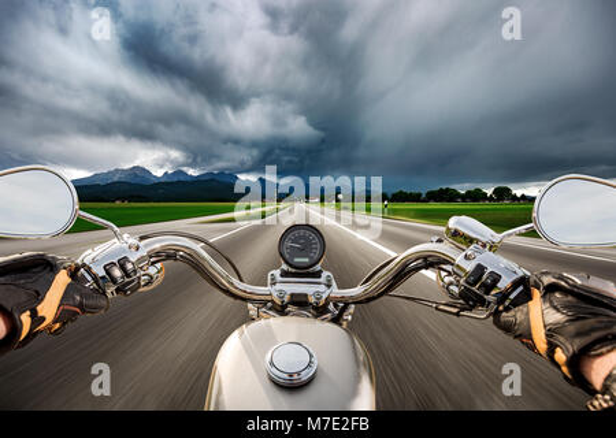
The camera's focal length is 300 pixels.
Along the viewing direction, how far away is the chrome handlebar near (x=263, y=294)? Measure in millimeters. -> 607mm.
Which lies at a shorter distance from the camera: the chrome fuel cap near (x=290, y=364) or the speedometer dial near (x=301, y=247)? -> The chrome fuel cap.
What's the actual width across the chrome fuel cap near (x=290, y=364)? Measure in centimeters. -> 6.5cm.
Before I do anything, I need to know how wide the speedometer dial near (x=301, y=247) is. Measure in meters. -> 0.104m.
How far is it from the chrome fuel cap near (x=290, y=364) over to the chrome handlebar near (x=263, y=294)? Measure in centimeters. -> 23.3cm.
